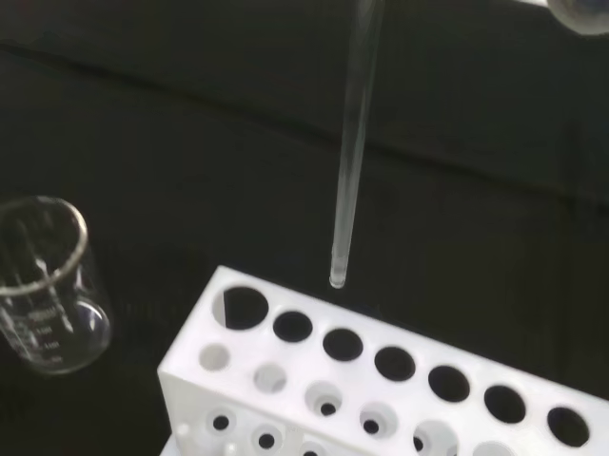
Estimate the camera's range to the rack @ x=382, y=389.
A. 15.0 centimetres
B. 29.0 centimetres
B
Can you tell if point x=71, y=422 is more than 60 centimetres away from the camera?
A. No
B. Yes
A
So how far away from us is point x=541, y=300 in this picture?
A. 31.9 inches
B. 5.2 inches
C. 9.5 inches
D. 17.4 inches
D
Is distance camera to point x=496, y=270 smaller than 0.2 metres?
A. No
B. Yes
A
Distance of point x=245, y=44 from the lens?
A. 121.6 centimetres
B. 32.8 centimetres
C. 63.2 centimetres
C
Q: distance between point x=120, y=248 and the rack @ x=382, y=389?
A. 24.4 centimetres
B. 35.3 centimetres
A
